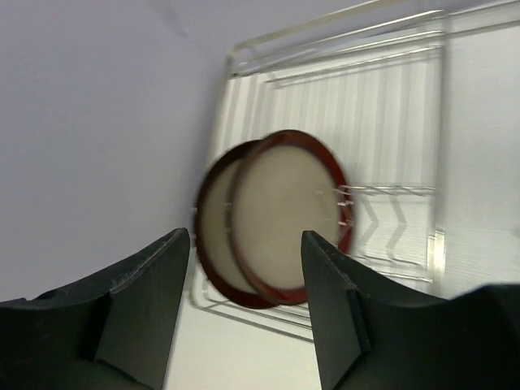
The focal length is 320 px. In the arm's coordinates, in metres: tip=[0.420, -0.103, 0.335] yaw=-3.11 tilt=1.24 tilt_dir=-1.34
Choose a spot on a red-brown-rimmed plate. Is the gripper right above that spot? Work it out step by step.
Red-brown-rimmed plate: at (284, 194)
Spot straight below the gripper: (376, 276)
Gap right in the picture ≈ -0.086 m
Gap up in the picture ≈ 0.101 m
Picture right, in the arm's axes = (cos(yaw), sin(yaw)) = (cos(-3.11), sin(-3.11)) = (-1.000, -0.032)
Picture up, in the arm's axes = (-sin(yaw), cos(yaw)) = (0.032, -1.000)
Move = gap right × picture right + gap up × picture up = -0.086 × (-1.000, -0.032) + 0.101 × (0.032, -1.000) = (0.089, -0.098) m
New position = tip + move = (0.420, -0.103) + (0.089, -0.098) = (0.509, -0.201) m
Distance to move = √(0.089² + (-0.098)²) = 0.132 m
Lined up (within 0.02 m)? 0.132 ≥ 0.02, so no
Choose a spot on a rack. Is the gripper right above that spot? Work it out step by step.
Rack: at (369, 95)
Spot straight below the gripper: (376, 276)
Gap right in the picture ≈ 0.020 m, ignoring height (the point only appears left of the landing spot because of the viewpoint)
Gap up in the picture ≈ 0.260 m
Picture right, in the arm's axes = (cos(yaw), sin(yaw)) = (cos(-3.11), sin(-3.11)) = (-1.000, -0.032)
Picture up, in the arm's axes = (-sin(yaw), cos(yaw)) = (0.032, -1.000)
Move = gap right × picture right + gap up × picture up = 0.020 × (-1.000, -0.032) + 0.260 × (0.032, -1.000) = (-0.012, -0.261) m
New position = tip + move = (0.420, -0.103) + (-0.012, -0.261) = (0.408, -0.364) m
Distance to move = √((-0.012)² + (-0.261)²) = 0.261 m
Lined up (within 0.02 m)? 0.261 ≥ 0.02, so no
